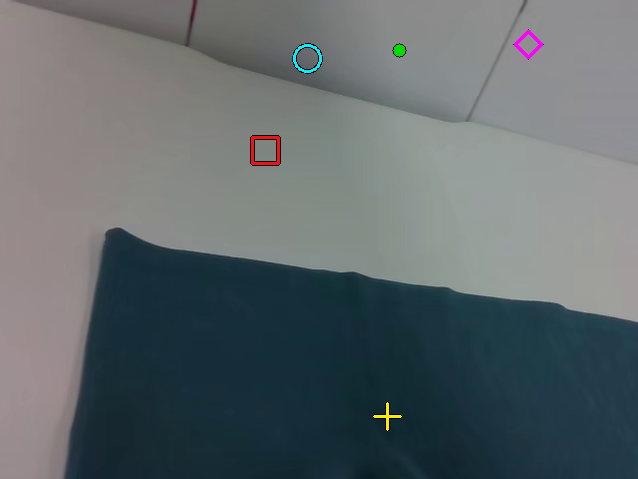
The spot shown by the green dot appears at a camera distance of 77.6 centimeters.
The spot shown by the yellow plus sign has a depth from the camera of 37.0 centimeters.
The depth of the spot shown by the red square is 60.3 centimeters.
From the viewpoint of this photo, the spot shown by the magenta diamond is 79.5 centimeters away.
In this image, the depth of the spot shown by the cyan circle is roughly 76.8 centimeters.
